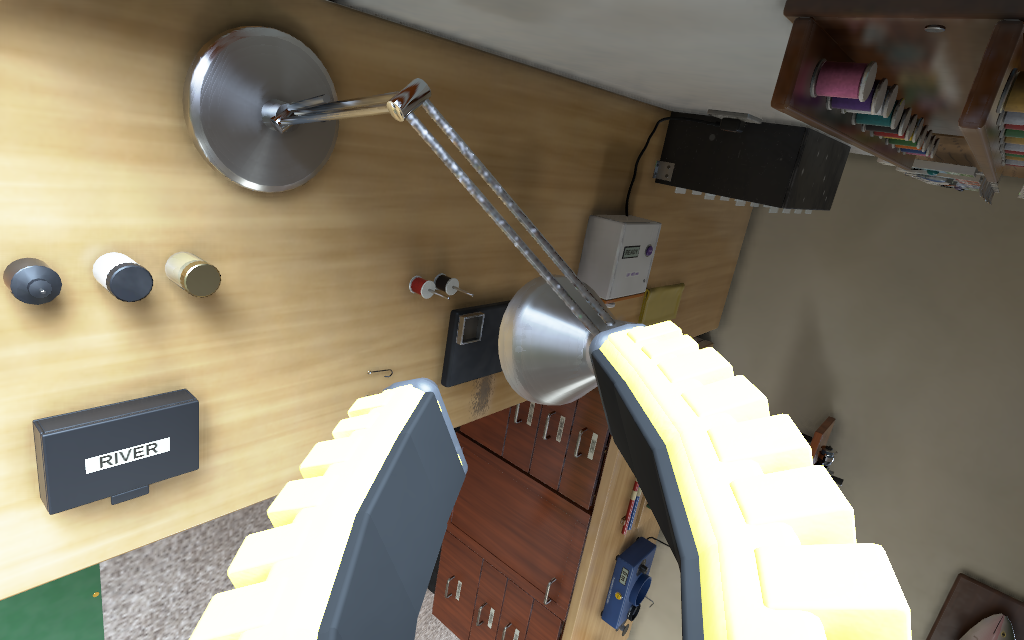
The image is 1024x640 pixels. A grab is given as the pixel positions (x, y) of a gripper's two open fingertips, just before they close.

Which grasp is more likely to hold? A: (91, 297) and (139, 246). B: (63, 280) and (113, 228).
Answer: A

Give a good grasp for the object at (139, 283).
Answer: [[95, 295], [143, 253]]

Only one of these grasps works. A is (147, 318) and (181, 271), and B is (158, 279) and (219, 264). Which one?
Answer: B

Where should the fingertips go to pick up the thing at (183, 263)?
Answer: [[171, 294], [207, 251]]

